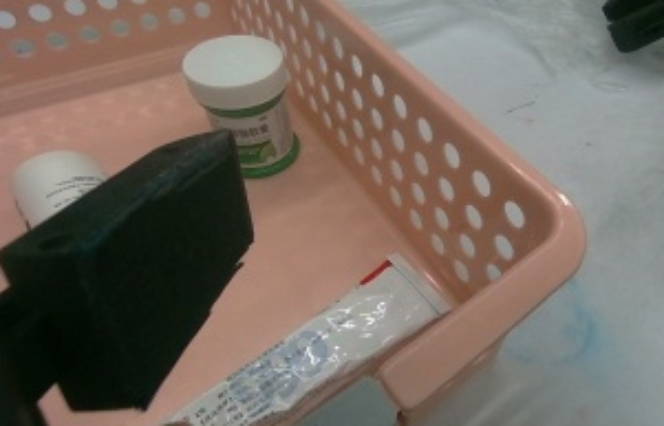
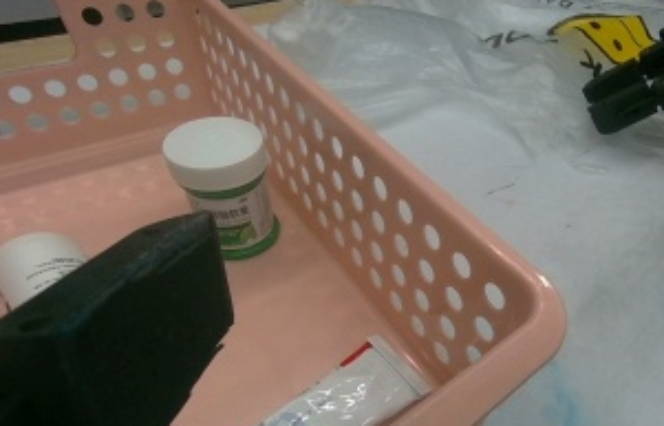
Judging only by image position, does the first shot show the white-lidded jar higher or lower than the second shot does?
higher

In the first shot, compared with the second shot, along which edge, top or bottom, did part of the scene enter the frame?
bottom

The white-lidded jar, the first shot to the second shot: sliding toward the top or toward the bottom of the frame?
toward the bottom

